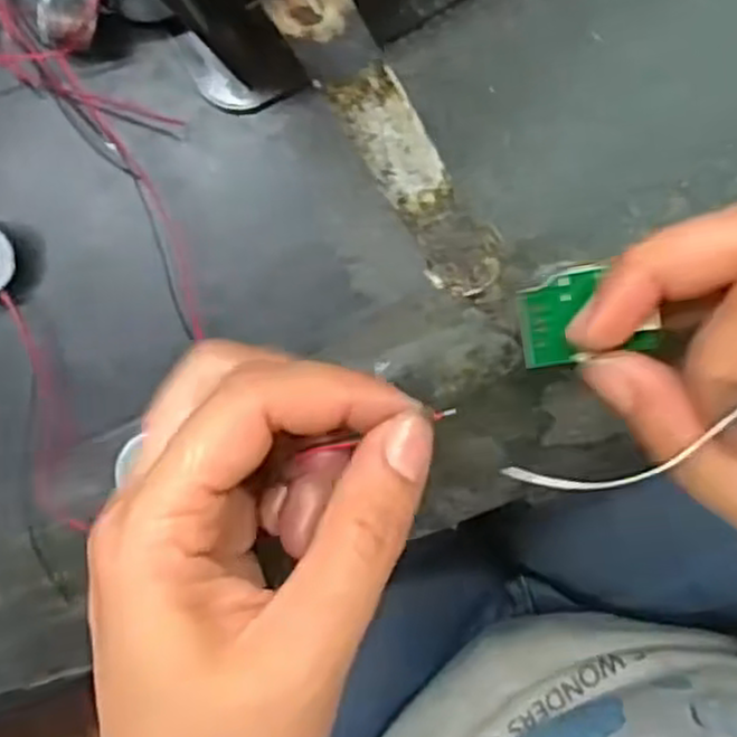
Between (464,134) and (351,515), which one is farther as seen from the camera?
(464,134)

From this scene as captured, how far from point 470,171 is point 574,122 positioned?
0.113ft

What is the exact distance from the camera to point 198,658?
7.08 inches

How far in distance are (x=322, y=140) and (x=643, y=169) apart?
0.319 feet

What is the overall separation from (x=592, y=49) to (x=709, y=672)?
247mm

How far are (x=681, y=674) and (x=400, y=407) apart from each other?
8.54 inches

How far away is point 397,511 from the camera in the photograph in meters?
0.185

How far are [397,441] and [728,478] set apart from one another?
0.249ft

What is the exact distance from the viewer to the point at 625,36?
0.231 m

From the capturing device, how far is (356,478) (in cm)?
18.6

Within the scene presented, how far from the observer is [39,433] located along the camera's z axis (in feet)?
0.815

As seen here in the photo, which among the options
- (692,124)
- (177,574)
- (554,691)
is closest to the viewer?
(177,574)

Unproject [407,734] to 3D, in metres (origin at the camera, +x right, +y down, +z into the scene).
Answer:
(0.020, 0.162, 0.399)

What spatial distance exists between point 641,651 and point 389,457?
23.3 centimetres

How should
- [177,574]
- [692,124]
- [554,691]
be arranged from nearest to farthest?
1. [177,574]
2. [692,124]
3. [554,691]

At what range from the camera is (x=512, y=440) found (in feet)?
0.820

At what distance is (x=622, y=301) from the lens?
18.4 cm

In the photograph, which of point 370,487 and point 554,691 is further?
point 554,691

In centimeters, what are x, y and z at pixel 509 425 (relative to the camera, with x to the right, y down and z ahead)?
(4.3, 1.6, 25.0)

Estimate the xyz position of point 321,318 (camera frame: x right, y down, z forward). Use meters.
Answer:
(-0.013, -0.016, 0.245)

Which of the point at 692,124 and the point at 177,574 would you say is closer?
the point at 177,574

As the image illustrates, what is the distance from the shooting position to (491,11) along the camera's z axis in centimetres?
23.1

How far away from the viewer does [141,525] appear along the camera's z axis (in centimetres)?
18.0
